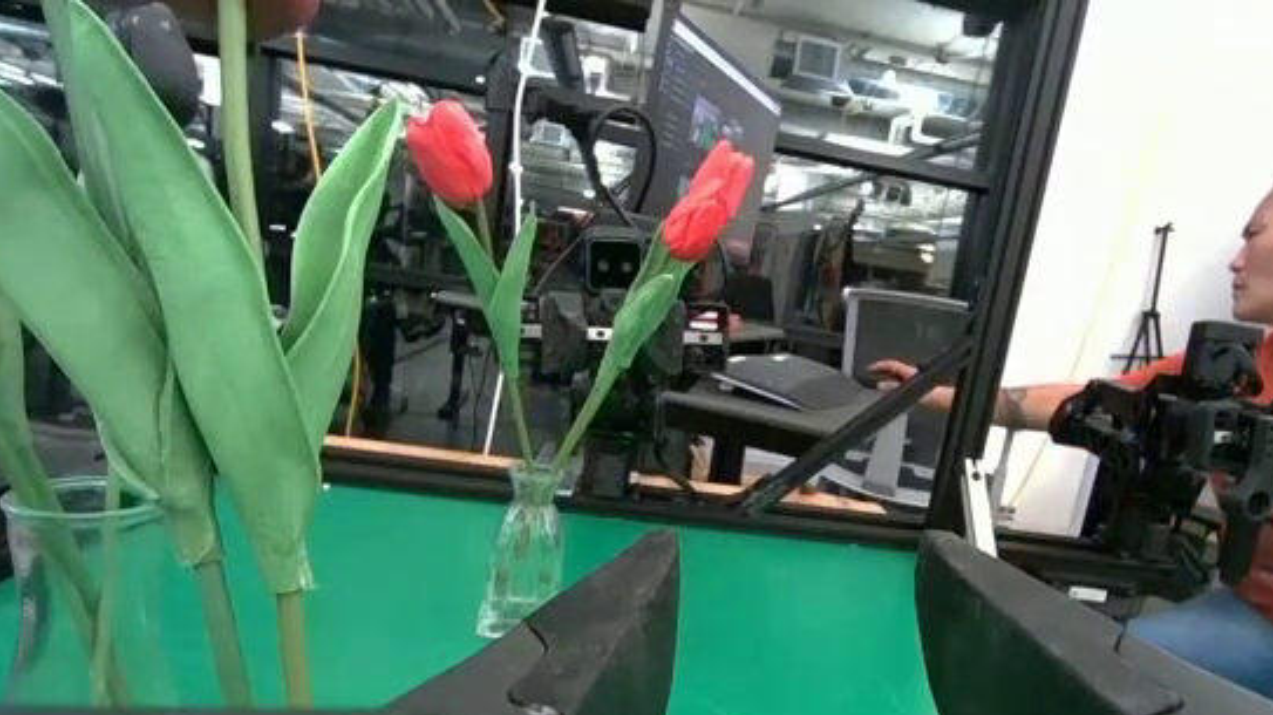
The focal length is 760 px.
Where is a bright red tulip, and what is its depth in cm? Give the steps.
Position in the image: (448, 141)
Endpoints: (423, 174), (484, 135)
Apparent size = sqrt((484 - 423)**2 + (174 - 135)**2) = 72 px
Actual size ~ 3.6 cm
Distance from the camera = focal length * actual size / apparent size = 760 * 3.6 / 72 = 38.0 cm
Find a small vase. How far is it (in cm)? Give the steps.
Position in the image: (526, 554)
Endpoints: (496, 546), (562, 561)
Apparent size = sqrt((562 - 496)**2 + (561 - 546)**2) = 68 px
Actual size ~ 4.5 cm
Distance from the camera = focal length * actual size / apparent size = 760 * 4.5 / 68 = 50.3 cm
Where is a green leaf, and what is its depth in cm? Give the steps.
Position in the image: (338, 221)
Endpoints: (294, 258), (361, 272)
Apparent size = sqrt((361 - 294)**2 + (272 - 258)**2) = 68 px
Actual size ~ 1.3 cm
Distance from the camera = focal length * actual size / apparent size = 760 * 1.3 / 68 = 14.5 cm
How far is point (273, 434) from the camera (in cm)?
13.8
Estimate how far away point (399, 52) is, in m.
3.161
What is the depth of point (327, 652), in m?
0.452
